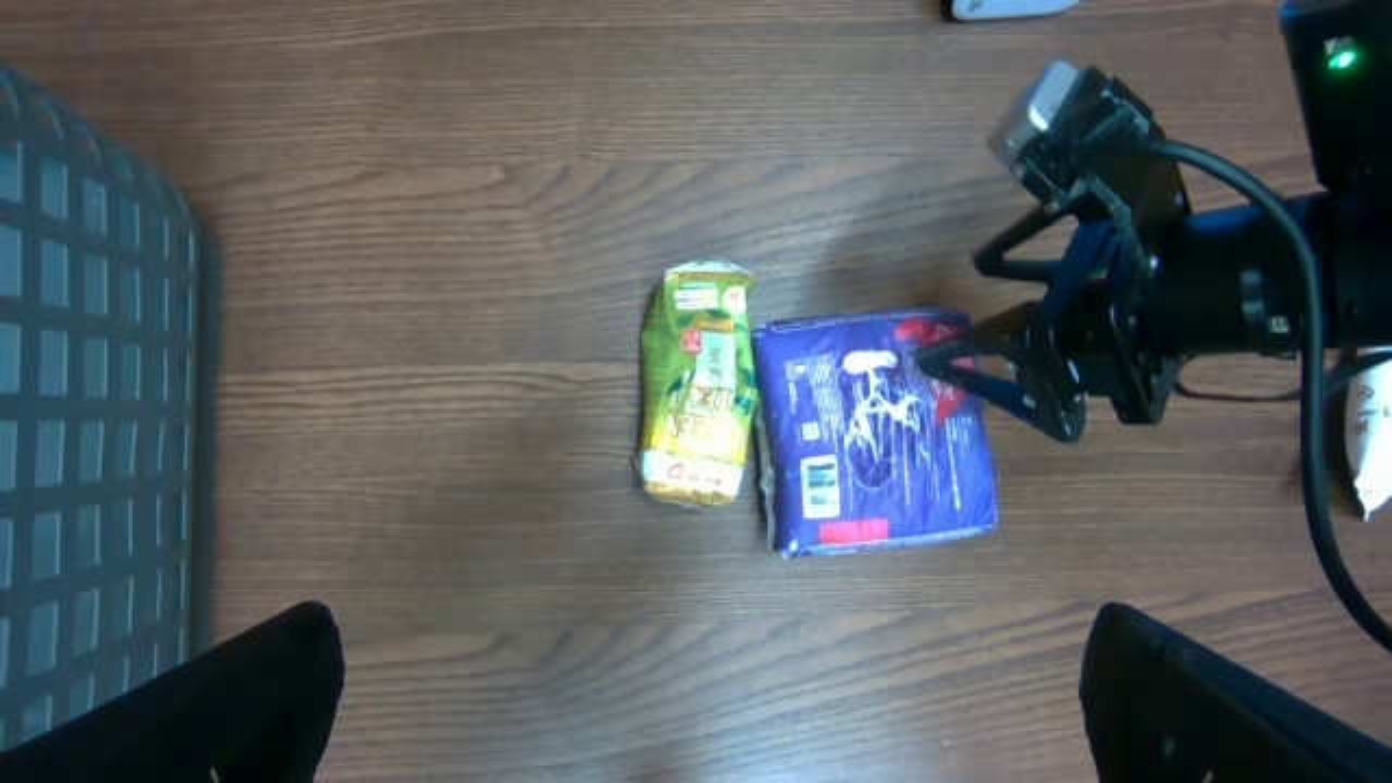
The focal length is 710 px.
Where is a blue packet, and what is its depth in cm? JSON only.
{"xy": [877, 477], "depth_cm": 37.7}
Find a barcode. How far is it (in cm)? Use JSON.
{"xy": [818, 466], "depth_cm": 37.8}
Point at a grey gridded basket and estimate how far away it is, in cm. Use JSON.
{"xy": [109, 264], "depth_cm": 32.8}
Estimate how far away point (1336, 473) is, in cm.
45.1
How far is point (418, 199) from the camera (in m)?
0.434
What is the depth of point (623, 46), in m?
0.444
